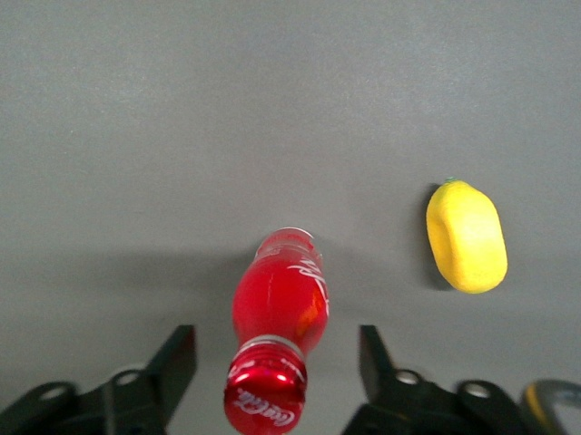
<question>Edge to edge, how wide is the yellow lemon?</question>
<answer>5 cm</answer>
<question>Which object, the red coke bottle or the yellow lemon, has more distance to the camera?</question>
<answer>The yellow lemon</answer>
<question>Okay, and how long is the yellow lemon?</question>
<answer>9 cm</answer>
